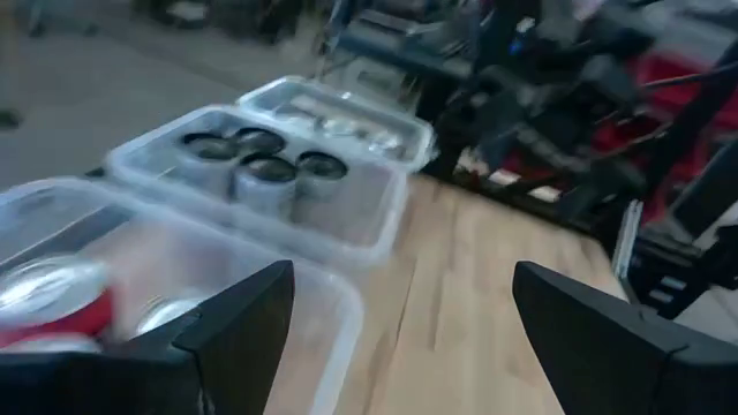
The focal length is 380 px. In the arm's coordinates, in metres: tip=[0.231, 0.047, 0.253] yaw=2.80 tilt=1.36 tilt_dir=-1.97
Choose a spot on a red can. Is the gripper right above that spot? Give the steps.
Red can: pixel (54, 289)
Where the gripper would land: below the picture
Gap right in the picture ≈ -0.174 m
Gap up in the picture ≈ 0.083 m
Picture right, in the arm's axes = (cos(yaw), sin(yaw)) = (cos(2.80), sin(2.80)) = (-0.942, 0.335)
Picture up, in the arm's axes = (-sin(yaw), cos(yaw)) = (-0.335, -0.942)
Move = gap right × picture right + gap up × picture up = -0.174 × (-0.942, 0.335) + 0.083 × (-0.335, -0.942) = (0.136, -0.136) m
Target = tip + move = (0.231, 0.047) + (0.136, -0.136) = (0.367, -0.089) m
Distance to move = √(0.136² + (-0.136)²) = 0.192 m
Lined up (within 0.02 m)? 0.192 ≥ 0.02, so no
